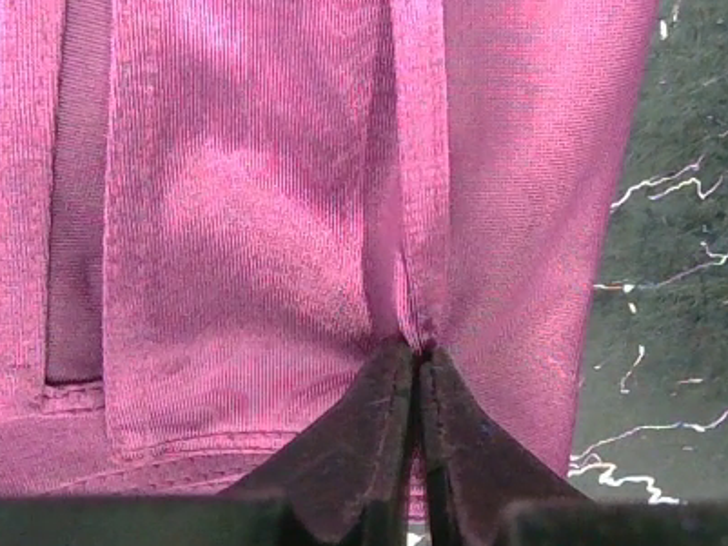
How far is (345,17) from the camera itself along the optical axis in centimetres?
12.2

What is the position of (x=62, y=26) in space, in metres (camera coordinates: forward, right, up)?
(0.118, -0.044, 0.036)

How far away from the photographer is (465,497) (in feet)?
0.249

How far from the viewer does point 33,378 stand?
141 millimetres

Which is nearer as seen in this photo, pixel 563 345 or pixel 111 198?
pixel 111 198

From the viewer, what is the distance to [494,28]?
12.9 centimetres

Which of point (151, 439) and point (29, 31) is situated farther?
point (151, 439)

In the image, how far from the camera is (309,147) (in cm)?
13.2

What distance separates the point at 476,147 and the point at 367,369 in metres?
0.043

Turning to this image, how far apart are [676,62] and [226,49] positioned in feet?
0.271

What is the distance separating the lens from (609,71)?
0.441ft

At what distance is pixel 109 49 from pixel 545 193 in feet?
0.250

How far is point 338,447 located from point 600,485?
12.1cm

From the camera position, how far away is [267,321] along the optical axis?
14.5 centimetres

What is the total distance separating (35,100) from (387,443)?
0.074 metres

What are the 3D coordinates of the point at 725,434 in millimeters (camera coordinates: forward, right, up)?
(191, 91, -41)

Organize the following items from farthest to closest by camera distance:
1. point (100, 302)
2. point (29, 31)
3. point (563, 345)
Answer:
point (563, 345)
point (100, 302)
point (29, 31)

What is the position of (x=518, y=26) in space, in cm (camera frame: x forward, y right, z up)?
(12.9, 2.6, 4.1)

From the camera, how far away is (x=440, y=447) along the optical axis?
0.304ft

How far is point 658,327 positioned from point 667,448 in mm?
38

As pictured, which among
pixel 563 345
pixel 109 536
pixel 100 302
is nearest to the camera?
pixel 109 536

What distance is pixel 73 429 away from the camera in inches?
5.84

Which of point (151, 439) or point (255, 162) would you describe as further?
point (151, 439)
